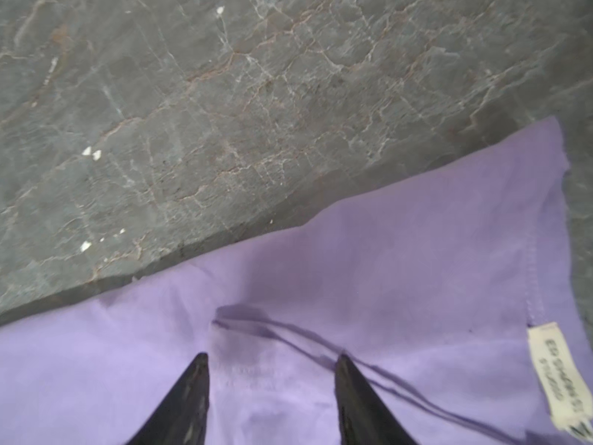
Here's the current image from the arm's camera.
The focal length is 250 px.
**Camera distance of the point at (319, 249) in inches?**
5.2 in

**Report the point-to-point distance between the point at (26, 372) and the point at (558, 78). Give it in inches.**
12.6 in

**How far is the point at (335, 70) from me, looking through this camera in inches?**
5.3 in

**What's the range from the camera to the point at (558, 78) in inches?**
5.1 in

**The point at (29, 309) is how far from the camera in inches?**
5.5 in

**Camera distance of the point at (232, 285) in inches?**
5.0 in

